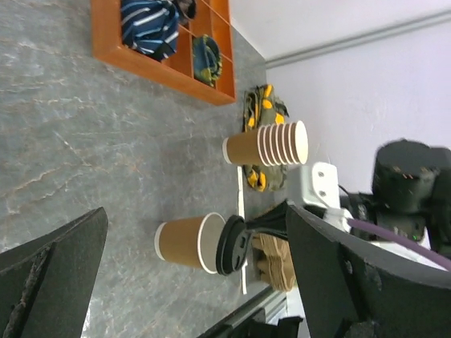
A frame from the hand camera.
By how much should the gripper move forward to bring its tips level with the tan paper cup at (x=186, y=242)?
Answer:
Approximately 13 centimetres.
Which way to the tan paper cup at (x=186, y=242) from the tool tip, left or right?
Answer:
Left.
